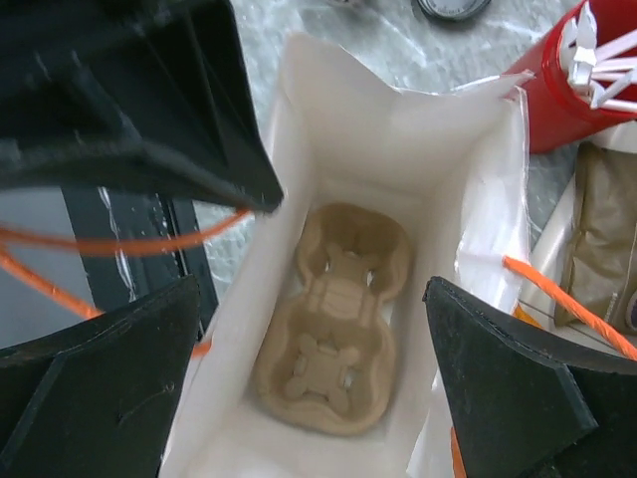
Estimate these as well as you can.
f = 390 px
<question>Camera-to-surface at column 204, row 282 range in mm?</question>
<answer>482mm</answer>
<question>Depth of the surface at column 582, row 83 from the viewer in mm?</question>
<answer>250mm</answer>
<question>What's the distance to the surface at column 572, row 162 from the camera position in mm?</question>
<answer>448mm</answer>
